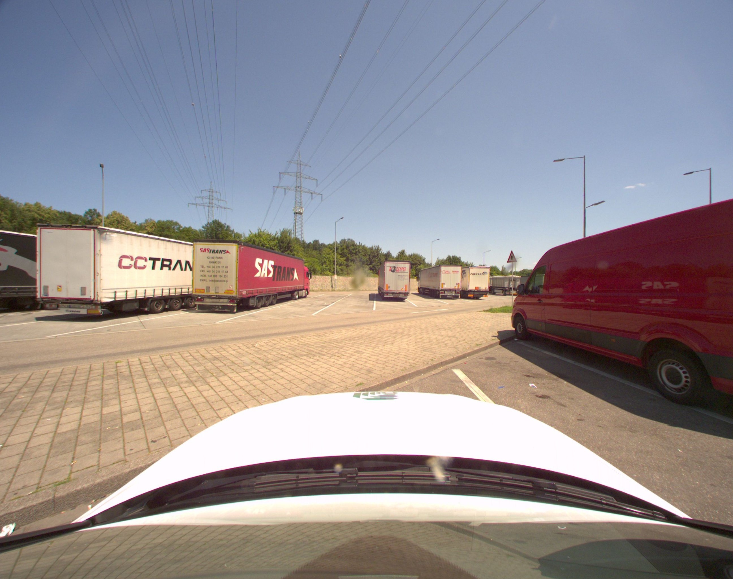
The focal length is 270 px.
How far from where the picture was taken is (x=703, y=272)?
10.8ft

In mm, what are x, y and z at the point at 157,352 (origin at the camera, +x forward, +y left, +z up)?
(6274, 4892, -1467)

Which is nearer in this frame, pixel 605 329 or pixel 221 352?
pixel 605 329

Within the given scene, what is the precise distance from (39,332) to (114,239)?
4.41 meters

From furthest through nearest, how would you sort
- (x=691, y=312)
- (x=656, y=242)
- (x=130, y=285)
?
(x=130, y=285), (x=656, y=242), (x=691, y=312)

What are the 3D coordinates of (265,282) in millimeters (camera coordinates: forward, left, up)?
(18809, 7260, 380)

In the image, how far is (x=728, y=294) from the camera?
9.95ft

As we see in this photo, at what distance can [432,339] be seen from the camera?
24.5ft

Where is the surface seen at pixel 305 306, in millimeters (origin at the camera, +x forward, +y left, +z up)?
(20634, 4950, -1359)

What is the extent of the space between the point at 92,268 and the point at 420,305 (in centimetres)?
1964

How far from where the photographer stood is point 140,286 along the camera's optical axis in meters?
13.5

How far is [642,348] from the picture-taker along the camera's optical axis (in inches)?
163

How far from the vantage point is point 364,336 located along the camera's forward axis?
7.72 m

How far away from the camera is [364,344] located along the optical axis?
271 inches

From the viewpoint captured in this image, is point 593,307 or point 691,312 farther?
point 593,307

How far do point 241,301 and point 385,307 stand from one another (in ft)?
32.9

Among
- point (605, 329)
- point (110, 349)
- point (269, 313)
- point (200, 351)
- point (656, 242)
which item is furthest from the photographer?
point (269, 313)

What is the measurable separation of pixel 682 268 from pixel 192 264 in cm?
2050

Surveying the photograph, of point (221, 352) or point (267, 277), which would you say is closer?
point (221, 352)

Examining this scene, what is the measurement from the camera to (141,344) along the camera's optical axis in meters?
7.31

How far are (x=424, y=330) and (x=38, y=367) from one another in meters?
8.84

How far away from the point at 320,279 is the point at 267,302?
27.7 m

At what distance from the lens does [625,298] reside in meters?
4.35
